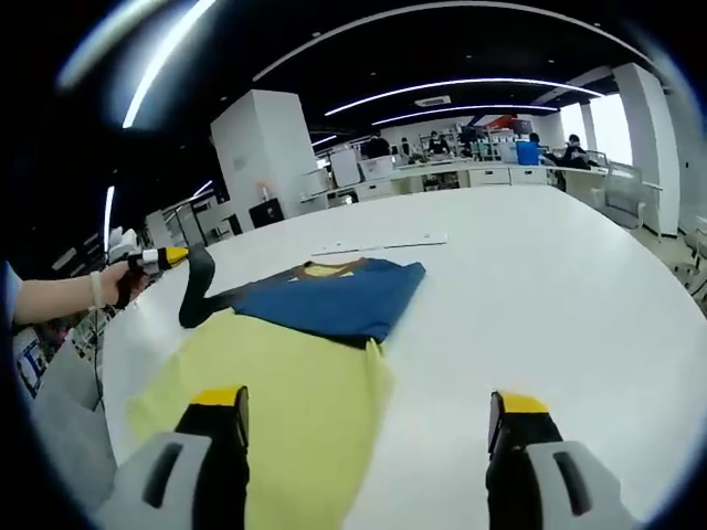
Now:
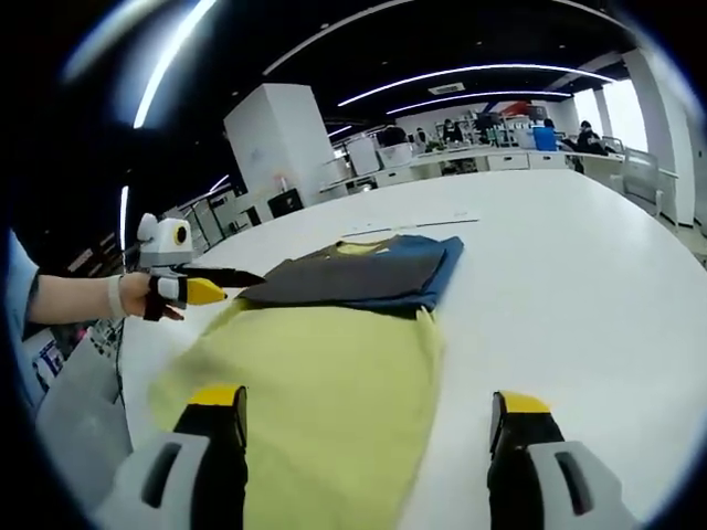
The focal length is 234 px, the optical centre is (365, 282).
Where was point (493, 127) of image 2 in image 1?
[477, 140]
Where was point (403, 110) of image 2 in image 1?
[389, 122]
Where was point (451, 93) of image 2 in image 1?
[437, 105]
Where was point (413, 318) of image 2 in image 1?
[363, 350]
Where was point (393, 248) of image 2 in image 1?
[357, 273]
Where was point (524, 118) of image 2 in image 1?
[508, 132]
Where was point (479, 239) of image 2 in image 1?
[445, 262]
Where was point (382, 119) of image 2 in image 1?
[368, 130]
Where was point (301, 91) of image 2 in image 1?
[288, 99]
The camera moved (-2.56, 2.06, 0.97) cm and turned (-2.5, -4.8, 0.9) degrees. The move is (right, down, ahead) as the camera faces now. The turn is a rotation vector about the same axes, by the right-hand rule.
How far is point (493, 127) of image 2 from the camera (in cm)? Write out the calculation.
Same point in image 1: (477, 140)
Lens distortion: too large to triangulate
Depth by eye: about 383.1 cm
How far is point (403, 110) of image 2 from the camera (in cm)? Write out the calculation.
Same point in image 1: (389, 122)
Lens distortion: too large to triangulate
Depth by eye: about 510.1 cm
